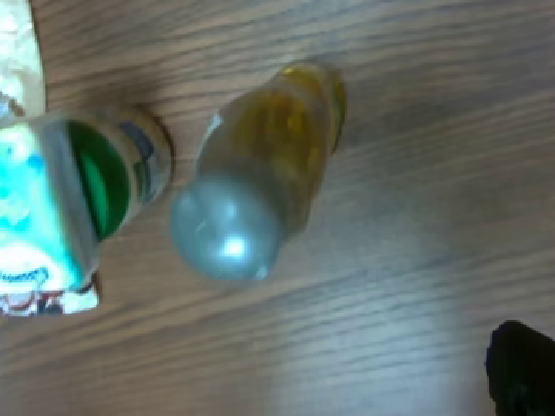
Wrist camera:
Prompt: Is the bottle at x=242, y=204 less than 0.8 inches from the gripper's fingertips? True or false?
Response: false

